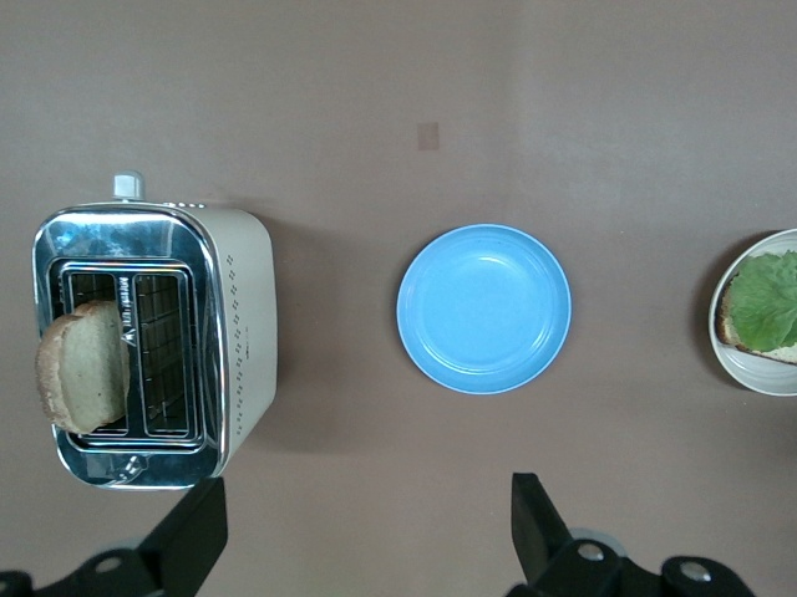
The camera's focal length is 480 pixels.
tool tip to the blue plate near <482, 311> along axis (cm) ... 40.9
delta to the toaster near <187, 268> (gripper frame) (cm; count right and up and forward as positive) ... [-16.2, +7.1, +22.6]
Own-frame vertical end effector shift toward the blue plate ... up
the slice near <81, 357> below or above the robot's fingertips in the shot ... above
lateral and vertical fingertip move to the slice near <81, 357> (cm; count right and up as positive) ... [-24.4, +0.1]
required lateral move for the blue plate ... right
